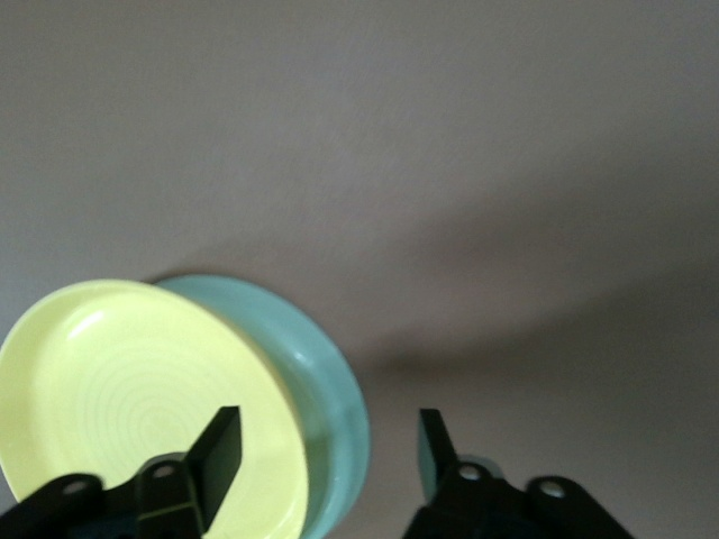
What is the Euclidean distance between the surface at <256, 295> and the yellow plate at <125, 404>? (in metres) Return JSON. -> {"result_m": 0.107}
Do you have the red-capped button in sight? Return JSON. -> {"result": false}
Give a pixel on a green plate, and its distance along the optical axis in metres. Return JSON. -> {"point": [331, 393], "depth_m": 0.223}
